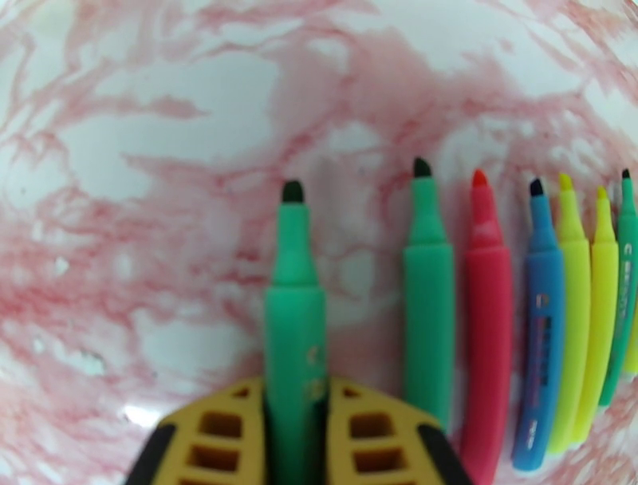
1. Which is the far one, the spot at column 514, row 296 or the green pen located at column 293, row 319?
The spot at column 514, row 296.
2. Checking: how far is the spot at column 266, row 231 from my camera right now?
Approximately 3.9 in.
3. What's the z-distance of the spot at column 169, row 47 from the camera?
Approximately 4.1 in.
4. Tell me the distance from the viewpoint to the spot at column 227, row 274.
Approximately 3.9 in.
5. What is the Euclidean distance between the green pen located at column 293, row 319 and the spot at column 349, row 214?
Approximately 1.6 in.
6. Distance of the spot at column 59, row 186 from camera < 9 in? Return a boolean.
True
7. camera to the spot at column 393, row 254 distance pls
Approximately 3.9 in.
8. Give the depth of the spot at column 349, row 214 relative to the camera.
Approximately 4.0 in.
